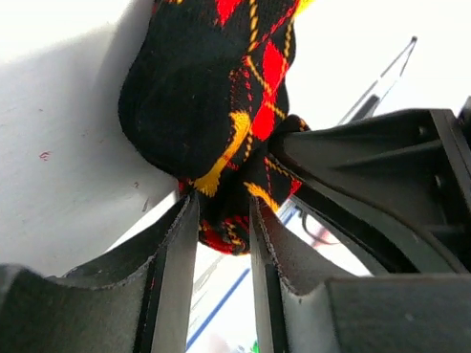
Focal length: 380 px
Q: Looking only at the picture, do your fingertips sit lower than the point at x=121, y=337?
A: No.
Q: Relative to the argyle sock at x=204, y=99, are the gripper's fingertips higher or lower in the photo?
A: Lower.
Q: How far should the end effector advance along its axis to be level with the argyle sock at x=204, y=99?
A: 0.6 cm.
